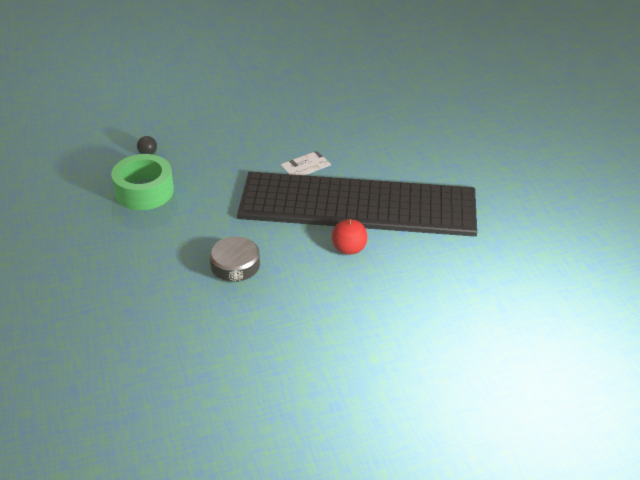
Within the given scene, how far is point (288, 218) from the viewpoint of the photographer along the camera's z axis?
161.1 centimetres

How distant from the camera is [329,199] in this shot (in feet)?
5.398

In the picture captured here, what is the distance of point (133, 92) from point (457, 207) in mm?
773

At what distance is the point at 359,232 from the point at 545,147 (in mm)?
511

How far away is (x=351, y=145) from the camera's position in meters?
1.803

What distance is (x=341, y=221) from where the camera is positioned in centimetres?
154.7

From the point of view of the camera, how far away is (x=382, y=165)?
1.753 metres

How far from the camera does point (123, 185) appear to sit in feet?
5.312

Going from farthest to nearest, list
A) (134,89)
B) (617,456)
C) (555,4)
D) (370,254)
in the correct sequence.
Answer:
(555,4), (134,89), (370,254), (617,456)

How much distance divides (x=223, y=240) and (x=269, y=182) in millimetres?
203

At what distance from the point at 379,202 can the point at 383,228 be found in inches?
2.51

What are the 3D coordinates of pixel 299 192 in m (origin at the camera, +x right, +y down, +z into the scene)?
(-0.038, -0.089, 1.660)

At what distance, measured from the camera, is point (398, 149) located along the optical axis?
1794mm

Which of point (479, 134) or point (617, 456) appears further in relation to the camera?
point (479, 134)

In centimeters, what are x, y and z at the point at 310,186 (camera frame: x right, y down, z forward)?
(-1.8, -10.1, 167.4)

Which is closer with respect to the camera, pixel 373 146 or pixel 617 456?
pixel 617 456

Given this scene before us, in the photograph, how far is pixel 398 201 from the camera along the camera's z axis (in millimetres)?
1645
